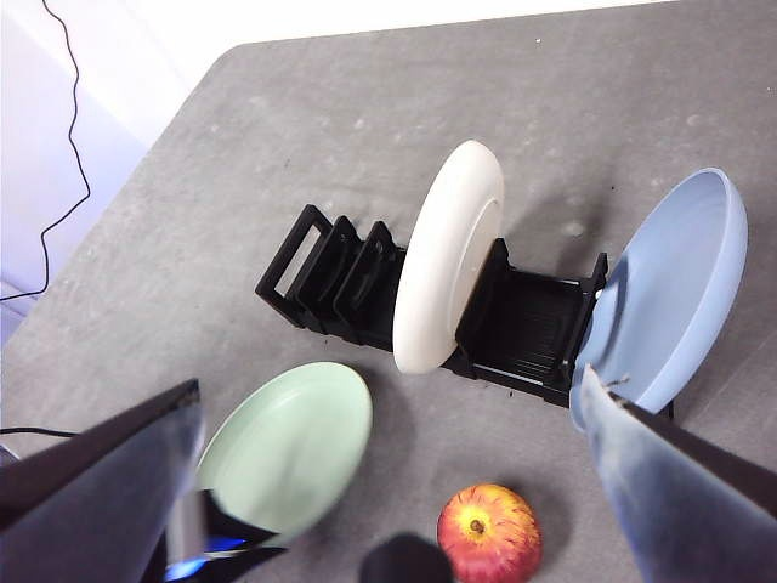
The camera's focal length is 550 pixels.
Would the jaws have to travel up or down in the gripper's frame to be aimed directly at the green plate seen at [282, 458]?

down

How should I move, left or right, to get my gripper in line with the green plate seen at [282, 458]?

left

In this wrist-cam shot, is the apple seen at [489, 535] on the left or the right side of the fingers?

right

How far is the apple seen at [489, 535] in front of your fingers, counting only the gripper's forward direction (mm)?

176 millimeters

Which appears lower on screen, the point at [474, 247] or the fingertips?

the fingertips

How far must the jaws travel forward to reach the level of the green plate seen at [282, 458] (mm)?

332 millimeters

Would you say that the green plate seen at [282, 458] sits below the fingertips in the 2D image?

yes

